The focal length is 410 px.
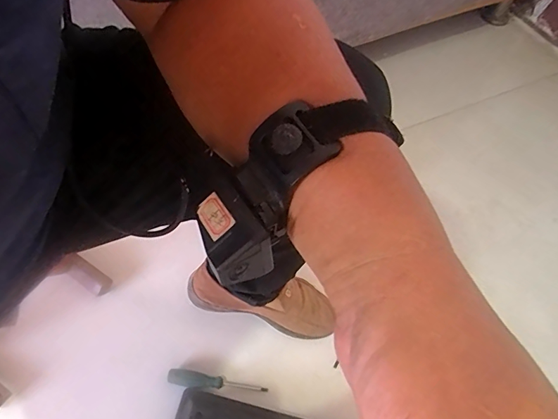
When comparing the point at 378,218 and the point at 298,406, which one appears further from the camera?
the point at 298,406

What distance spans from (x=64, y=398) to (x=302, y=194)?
63.6 cm

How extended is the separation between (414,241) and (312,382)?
56.5 cm

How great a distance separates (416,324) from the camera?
0.472 ft

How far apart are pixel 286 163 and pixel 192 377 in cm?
54.9

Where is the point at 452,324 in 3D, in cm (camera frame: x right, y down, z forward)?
(5.9, 3.9, 14.3)

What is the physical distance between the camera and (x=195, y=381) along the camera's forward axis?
2.093 ft

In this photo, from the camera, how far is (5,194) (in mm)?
197

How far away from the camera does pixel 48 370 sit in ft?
2.125

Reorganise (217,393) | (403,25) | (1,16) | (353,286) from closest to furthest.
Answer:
(1,16)
(353,286)
(217,393)
(403,25)

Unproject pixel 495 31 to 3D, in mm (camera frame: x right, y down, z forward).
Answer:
(665, -549, 1278)

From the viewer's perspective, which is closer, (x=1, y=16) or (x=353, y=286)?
(x=1, y=16)

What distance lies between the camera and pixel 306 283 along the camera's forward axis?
2.380ft

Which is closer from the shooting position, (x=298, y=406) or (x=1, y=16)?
(x=1, y=16)

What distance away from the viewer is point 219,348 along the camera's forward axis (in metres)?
0.678

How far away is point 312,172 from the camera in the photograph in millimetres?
188

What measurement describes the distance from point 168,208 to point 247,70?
0.504 feet

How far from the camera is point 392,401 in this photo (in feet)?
0.449

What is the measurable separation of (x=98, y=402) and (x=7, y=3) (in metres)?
0.654

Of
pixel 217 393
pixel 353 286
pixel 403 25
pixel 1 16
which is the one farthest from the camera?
pixel 403 25

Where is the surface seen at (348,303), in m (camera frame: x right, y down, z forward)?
(0.030, 0.040, 0.179)

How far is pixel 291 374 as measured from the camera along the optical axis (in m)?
0.668

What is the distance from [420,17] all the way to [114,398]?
3.297 ft
